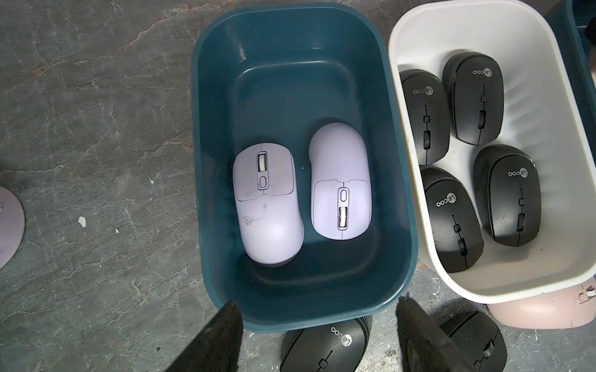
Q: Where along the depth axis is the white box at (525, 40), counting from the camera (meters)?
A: around 0.226 meters
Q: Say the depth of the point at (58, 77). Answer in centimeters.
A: around 28.3 centimeters
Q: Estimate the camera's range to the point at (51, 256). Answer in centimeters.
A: around 26.2 centimeters
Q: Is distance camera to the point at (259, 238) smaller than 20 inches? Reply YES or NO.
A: YES
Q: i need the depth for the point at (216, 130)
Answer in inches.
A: around 9.1 inches
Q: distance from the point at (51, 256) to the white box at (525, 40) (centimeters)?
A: around 50.3 centimeters
